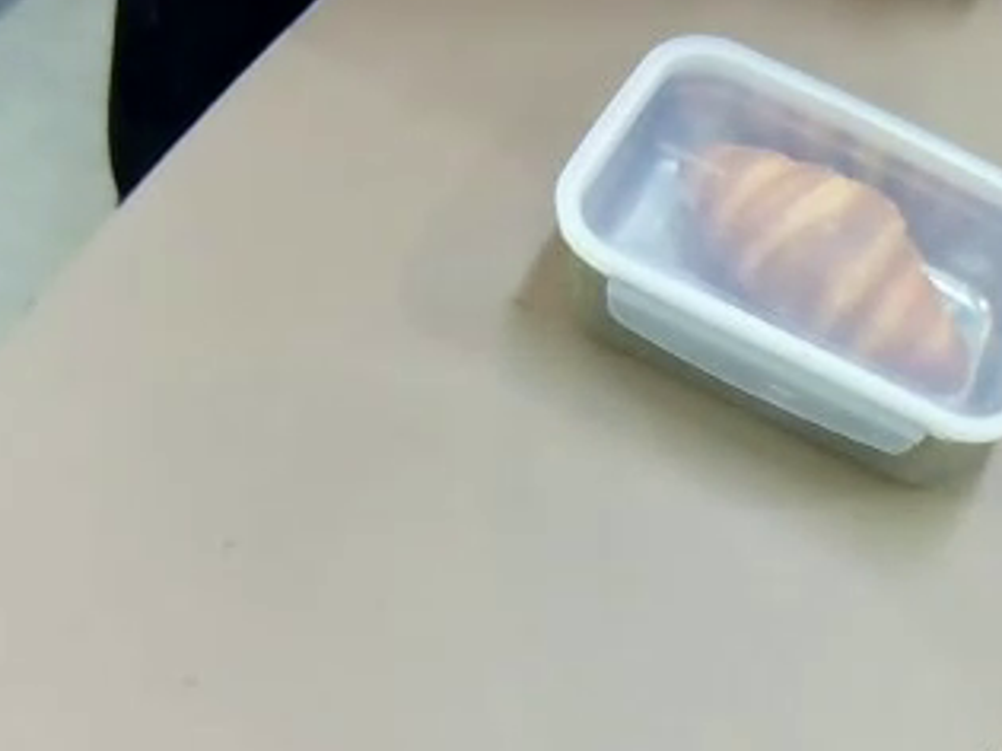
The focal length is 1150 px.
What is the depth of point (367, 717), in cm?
36.7
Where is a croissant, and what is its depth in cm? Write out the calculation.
Location: (828, 256)
Edges: (688, 190), (952, 315)
Apparent size = √((952 − 688)² + (315 − 190)²) = 292 px
Real size ≈ 12.3 cm
Depth = focal length × real size ÷ apparent size = 1150 × 12.3 ÷ 292 = 48.4 cm
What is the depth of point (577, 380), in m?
0.44
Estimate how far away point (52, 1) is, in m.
1.51
